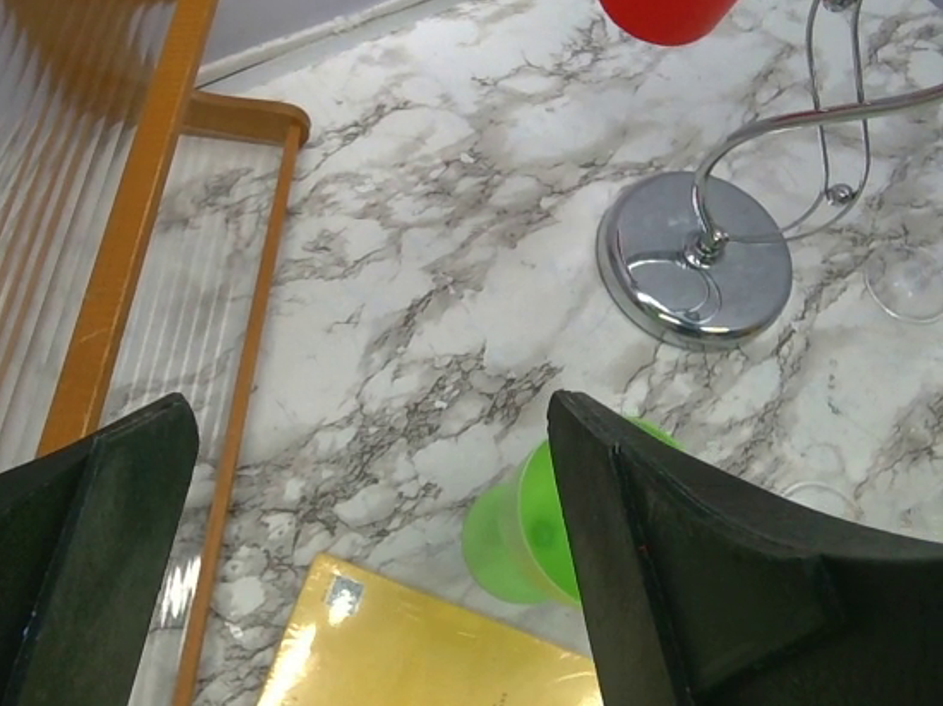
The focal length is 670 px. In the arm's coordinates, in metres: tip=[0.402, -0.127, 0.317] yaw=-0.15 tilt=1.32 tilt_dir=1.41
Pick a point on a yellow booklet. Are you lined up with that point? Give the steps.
Yellow booklet: at (376, 653)
Spot straight below the gripper: (360, 558)
Offset right in the image ≈ 0.010 m
Offset up in the image ≈ -0.053 m
Image right, in the arm's axes = (cos(yaw), sin(yaw)) = (cos(-0.15), sin(-0.15)) = (0.989, -0.149)
Image up, in the arm's axes = (-sin(yaw), cos(yaw)) = (0.149, 0.989)
Move = offset right × image right + offset up × image up = 0.010 × (0.989, -0.149) + (-0.053) × (0.149, 0.989) = (0.002, -0.054) m
Goal = tip + move = (0.402, -0.127) + (0.002, -0.054) = (0.404, -0.181) m
Length of the move = √(0.002² + (-0.054)²) = 0.054 m
Lined up (within 0.02 m)? 0.054 ≥ 0.02, so no
